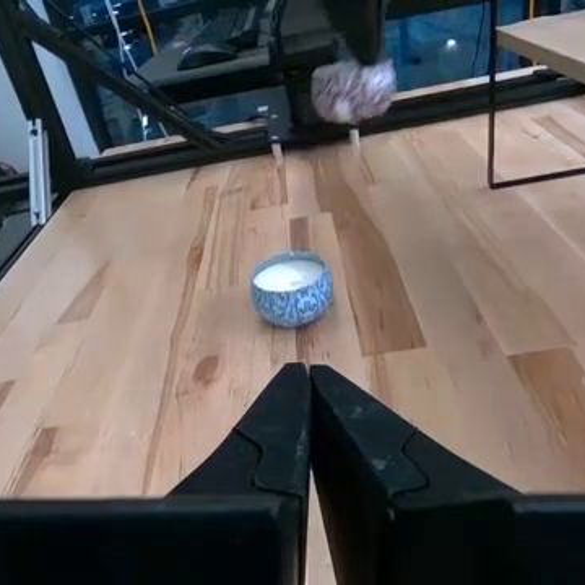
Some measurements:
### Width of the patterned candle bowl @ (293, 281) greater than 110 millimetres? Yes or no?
no

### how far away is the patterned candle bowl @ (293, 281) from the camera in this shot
40.2 centimetres

